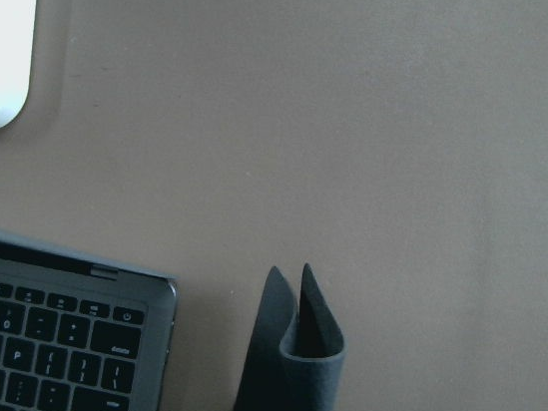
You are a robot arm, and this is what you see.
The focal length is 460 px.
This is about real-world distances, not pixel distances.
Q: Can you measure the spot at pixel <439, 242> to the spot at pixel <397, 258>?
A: 2.3 cm
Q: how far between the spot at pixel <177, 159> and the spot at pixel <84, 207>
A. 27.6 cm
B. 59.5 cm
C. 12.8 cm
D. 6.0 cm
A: D
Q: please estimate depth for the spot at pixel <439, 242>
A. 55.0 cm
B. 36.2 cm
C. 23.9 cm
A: C
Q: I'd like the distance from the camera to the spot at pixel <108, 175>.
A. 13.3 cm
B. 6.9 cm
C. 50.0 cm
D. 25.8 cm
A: D
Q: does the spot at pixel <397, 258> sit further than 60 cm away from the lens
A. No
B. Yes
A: A
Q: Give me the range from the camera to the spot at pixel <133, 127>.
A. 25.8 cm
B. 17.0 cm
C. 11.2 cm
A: A
